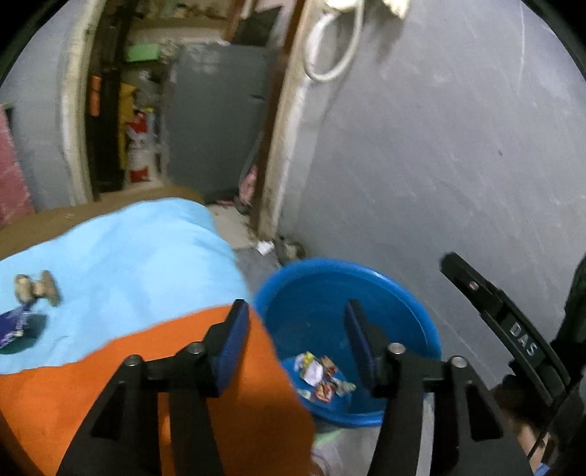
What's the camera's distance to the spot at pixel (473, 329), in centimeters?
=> about 42.4 cm
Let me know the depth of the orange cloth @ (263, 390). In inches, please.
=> about 4.1 in
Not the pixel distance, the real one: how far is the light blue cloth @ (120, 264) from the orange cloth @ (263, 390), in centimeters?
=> about 14.3 cm
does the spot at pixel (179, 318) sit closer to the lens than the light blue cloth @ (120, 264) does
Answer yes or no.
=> yes
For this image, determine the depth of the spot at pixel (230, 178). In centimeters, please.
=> about 112.2 cm
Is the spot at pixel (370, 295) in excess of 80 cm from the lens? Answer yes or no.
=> no
